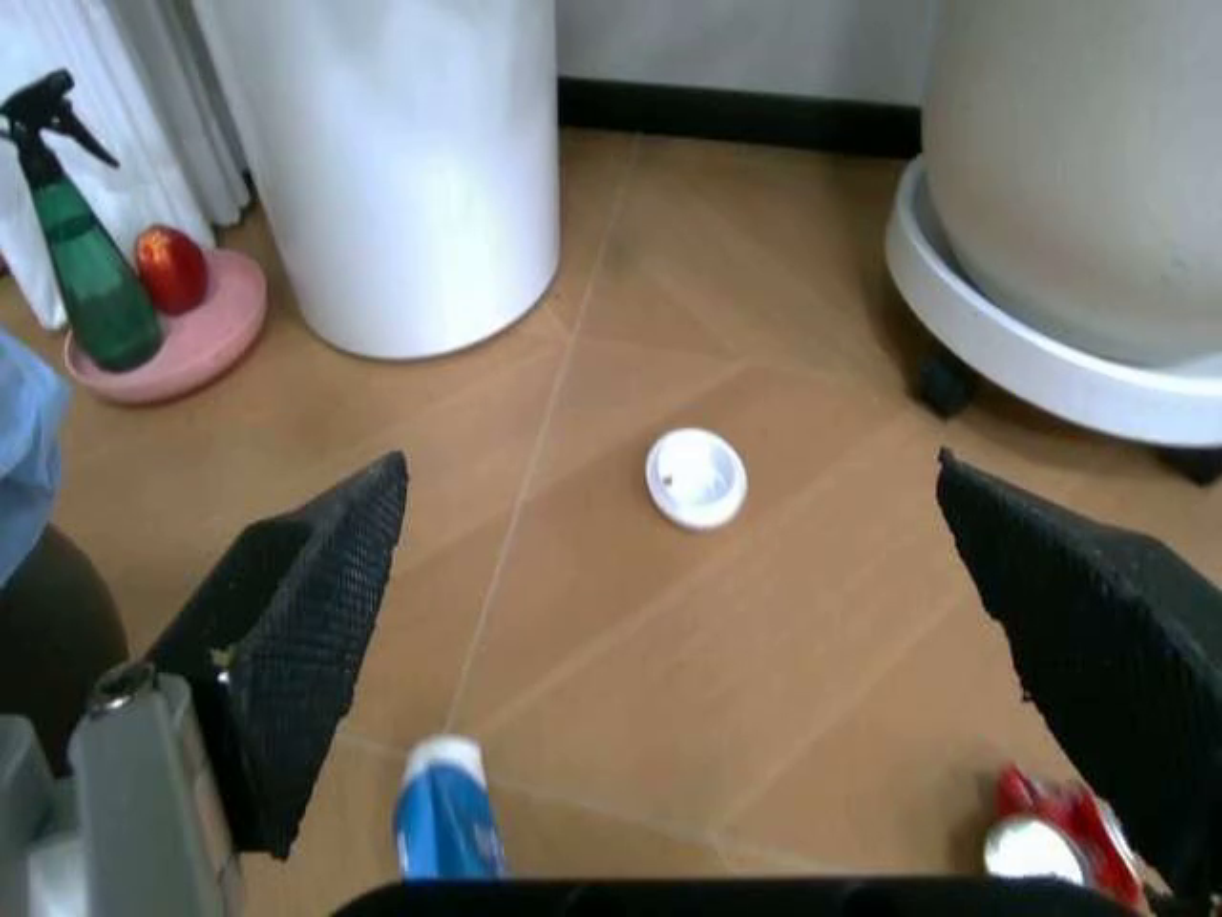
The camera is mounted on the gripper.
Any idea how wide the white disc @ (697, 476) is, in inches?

The physical width of the white disc @ (697, 476) comes out to 3.7 inches.

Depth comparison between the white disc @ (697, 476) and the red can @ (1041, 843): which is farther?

As for the white disc @ (697, 476) and the red can @ (1041, 843), the farther away is the white disc.

